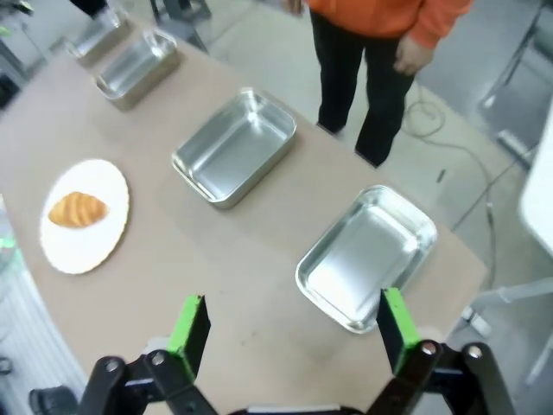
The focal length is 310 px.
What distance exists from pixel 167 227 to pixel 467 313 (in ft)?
3.97

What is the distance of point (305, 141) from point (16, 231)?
65.4 cm

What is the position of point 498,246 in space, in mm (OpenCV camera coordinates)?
(1087, 161, 1259)

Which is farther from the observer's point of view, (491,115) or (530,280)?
(491,115)

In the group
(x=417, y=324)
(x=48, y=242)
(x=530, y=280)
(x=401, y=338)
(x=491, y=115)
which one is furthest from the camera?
(x=491, y=115)

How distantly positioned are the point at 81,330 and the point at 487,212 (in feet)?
5.46

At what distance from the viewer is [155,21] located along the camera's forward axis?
2.08m

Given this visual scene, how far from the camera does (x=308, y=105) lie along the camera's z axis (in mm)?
1626

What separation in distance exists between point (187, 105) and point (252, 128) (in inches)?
5.85

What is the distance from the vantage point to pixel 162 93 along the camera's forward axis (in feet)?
1.93

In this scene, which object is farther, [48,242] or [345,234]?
[48,242]

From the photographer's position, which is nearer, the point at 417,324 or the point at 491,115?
the point at 417,324

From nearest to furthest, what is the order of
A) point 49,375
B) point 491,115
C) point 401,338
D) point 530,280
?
point 401,338
point 49,375
point 530,280
point 491,115

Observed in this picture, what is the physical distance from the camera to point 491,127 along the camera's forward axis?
57.32 inches

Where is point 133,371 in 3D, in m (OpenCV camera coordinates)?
(-0.048, 0.053, 0.088)

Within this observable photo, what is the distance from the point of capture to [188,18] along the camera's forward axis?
192.7 centimetres

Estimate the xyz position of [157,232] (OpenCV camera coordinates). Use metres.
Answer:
(-0.197, 0.030, 0.490)

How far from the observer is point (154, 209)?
0.50 meters

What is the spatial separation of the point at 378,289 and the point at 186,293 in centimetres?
28.7

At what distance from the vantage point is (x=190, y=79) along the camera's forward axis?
0.59 metres

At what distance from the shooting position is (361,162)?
0.49 meters

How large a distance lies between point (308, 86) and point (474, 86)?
3.491 feet

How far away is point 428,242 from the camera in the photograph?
40.1 cm
